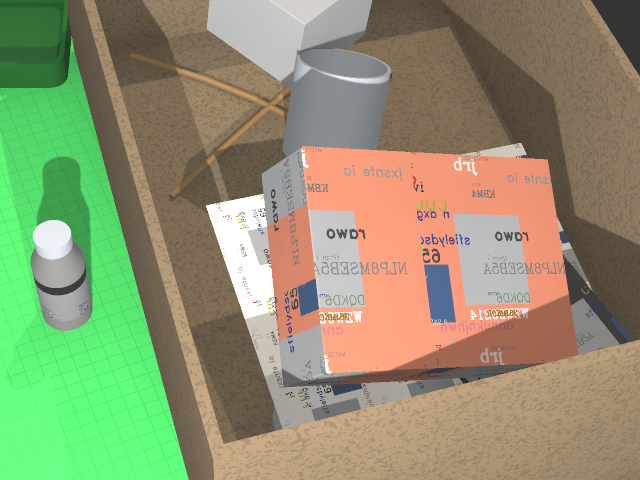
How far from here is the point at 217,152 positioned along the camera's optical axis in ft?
3.843

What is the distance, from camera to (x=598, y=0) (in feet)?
5.638

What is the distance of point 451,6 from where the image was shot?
1297 millimetres

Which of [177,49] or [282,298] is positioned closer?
[282,298]

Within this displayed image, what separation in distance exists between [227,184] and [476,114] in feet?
0.863

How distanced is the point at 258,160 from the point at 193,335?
206mm

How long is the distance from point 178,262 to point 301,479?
347 millimetres

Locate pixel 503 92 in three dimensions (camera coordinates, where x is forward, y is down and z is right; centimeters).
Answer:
(120.9, -14.5, 18.0)

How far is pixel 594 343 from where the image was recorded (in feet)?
3.204

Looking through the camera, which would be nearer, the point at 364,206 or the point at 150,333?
the point at 364,206

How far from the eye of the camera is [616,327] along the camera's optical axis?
98.6 cm

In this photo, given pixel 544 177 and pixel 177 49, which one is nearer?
pixel 544 177

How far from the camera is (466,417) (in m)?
0.802

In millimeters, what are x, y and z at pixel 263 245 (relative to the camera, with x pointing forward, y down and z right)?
(1004, 4, -46)

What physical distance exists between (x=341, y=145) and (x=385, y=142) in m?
0.191

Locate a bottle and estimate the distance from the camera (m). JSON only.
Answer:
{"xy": [60, 277], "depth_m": 0.993}

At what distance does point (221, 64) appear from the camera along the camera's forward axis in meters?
1.252

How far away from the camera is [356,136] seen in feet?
3.325
